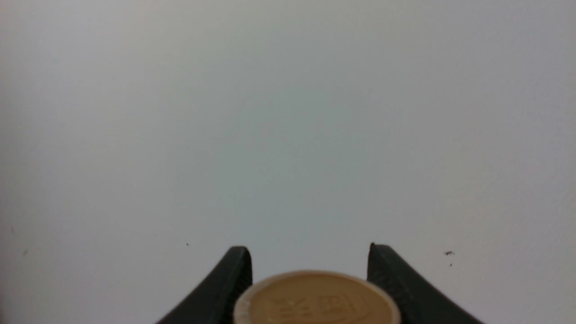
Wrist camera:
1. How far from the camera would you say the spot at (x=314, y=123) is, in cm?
Roughly 32.3 cm from the viewpoint.
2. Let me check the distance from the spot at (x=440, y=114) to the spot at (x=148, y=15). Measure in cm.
About 26.8 cm, straight-line.
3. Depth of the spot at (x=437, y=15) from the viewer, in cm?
Depth: 26.8 cm.
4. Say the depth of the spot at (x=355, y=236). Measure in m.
Somewhere near 0.319 m.
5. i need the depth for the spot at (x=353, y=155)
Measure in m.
That's 0.311 m.
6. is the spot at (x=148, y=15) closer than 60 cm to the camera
yes
